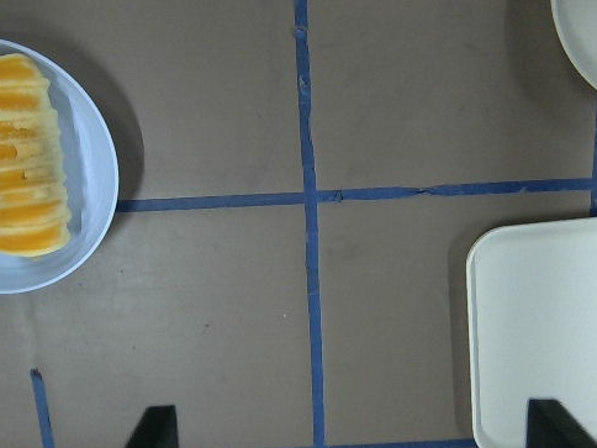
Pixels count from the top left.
how far is pixel column 571, row 66 from pixel column 183, row 125 in real life
I need it in centimeters. Round it. Reply in plain English.
The segment joining pixel column 183, row 125 and pixel column 571, row 66 has a length of 31 cm.
Find the depth of pixel column 452, row 237. I need it in centimeters. Round it. Reply in plain English.
Pixel column 452, row 237 sits 48 cm from the camera.
How much more distant than pixel column 593, row 29 is pixel column 90, row 398 (centimeters)? Round it. Reply in plain English.
Along the optical axis, pixel column 90, row 398 lies beyond pixel column 593, row 29 by 9 cm.
